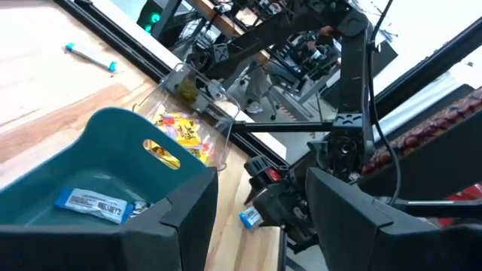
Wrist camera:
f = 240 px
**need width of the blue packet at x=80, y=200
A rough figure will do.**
1in

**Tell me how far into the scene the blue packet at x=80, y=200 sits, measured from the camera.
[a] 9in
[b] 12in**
[b]

